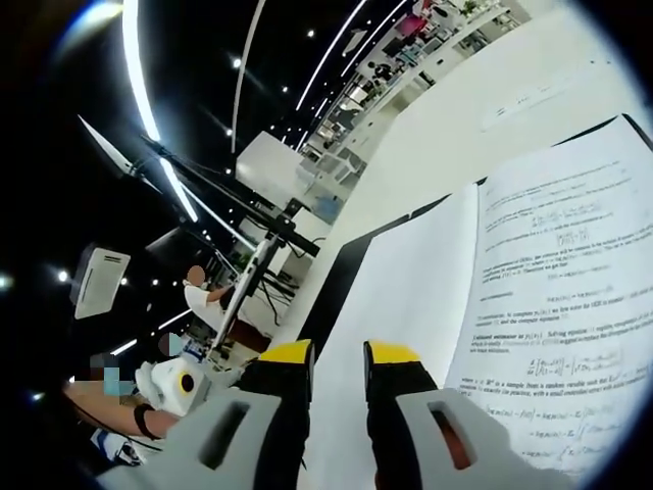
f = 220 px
Q: Please give distance of the spot at pixel (381, 164) from the spot at pixel (305, 87). (Unit: centimetres) Reply in plain English.
A: A straight line from the spot at pixel (381, 164) to the spot at pixel (305, 87) would be 518.8 centimeters long.
Q: Is the spot at pixel (305, 87) less than 180 centimeters out from the lens?
A: No
Q: how far away is the spot at pixel (341, 184) from the camera in this shot
(Unit: centimetres) Reply in plain English.
A: In this image, the depth of the spot at pixel (341, 184) is roughly 336.0 centimeters.
Q: In this photo, does the spot at pixel (207, 312) lie less than 290 centimeters from the point the shot was taken from?
A: Yes
